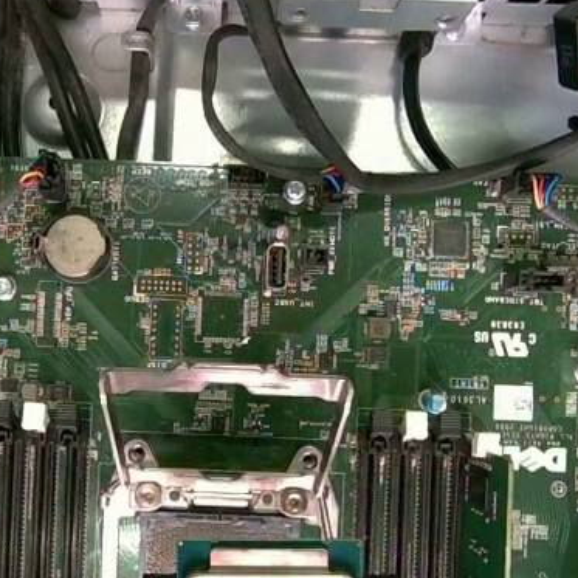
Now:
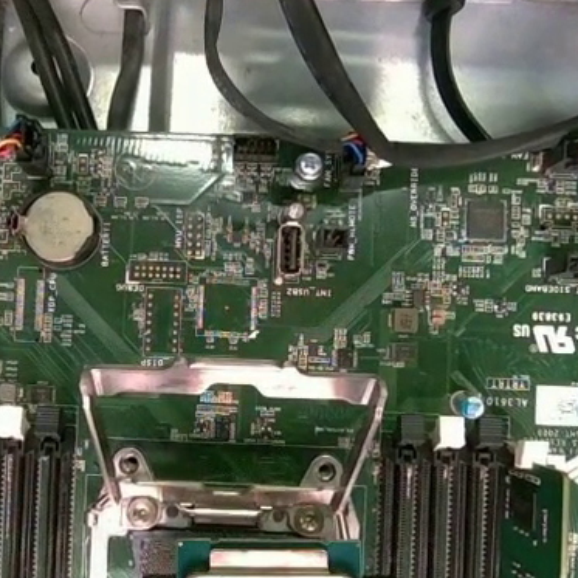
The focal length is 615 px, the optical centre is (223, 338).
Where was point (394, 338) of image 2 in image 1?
[369, 343]
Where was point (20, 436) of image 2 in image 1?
[42, 429]
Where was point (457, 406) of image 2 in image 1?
[424, 403]
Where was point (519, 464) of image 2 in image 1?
[475, 453]
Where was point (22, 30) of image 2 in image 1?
[41, 69]
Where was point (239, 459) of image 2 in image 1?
[232, 449]
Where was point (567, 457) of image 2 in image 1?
[522, 448]
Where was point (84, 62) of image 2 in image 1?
[95, 96]
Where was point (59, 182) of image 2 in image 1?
[75, 205]
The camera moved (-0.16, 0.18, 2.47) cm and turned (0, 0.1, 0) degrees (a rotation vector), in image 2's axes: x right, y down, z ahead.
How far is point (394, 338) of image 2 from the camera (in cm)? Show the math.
In image 1: (369, 343)
Lens distortion: small
Corrected for the turn = (369, 343) rotated by (0, -0.1, 0) degrees = (368, 343)
Shift in x = 368 − 394 = -26 px
Pixels from centre = 368 − 223 = 145 px
Depth = (focal length × move right − pixels from centre × move ahead) ÷ shift = (615 × (-0.16) − 145 × 2.47) ÷ (-26) = (-98.4 − 358.15) ÷ (-26) = -456.55 ÷ (-26) = 17.6 cm
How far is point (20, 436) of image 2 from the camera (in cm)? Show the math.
In image 1: (42, 429)
Lens distortion: small
Corrected for the turn = (42, 429) rotated by (0, -0.1, 0) degrees = (41, 429)
Shift in x = 41 − 20 = 21 px
Pixels from centre = 41 − 223 = -182 px
Depth = (focal length × move right − pixels from centre × move ahead) ÷ shift = (615 × (-0.16) − (-182) × 2.47) ÷ 21 = (-98.4 − (-449.54)) ÷ 21 = 351.14 ÷ 21 = 16.7 cm
